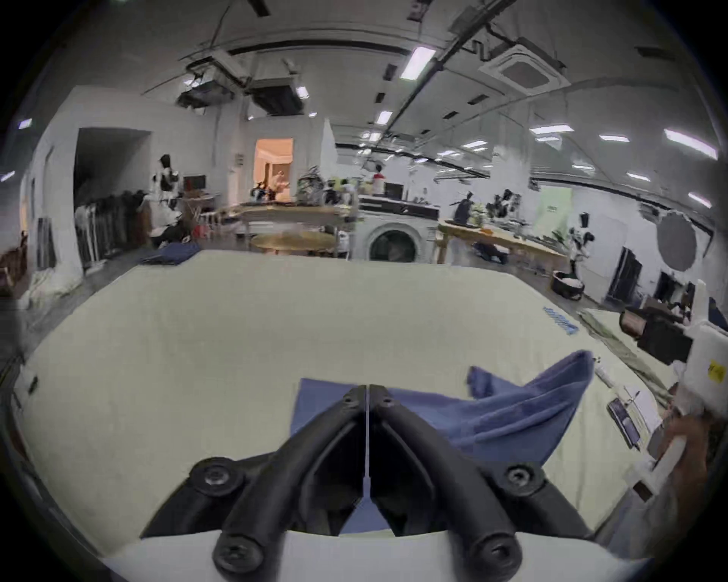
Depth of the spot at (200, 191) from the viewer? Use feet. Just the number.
11.6
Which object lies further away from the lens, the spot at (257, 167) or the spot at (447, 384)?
spot at (257, 167)
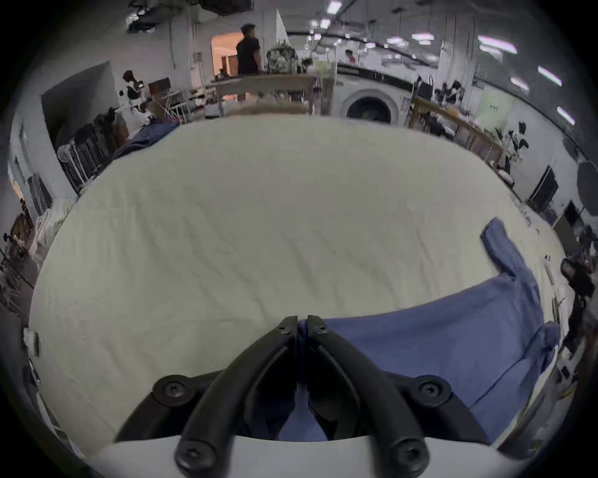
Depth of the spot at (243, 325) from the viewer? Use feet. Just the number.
0.5
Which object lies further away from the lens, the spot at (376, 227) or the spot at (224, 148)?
spot at (224, 148)
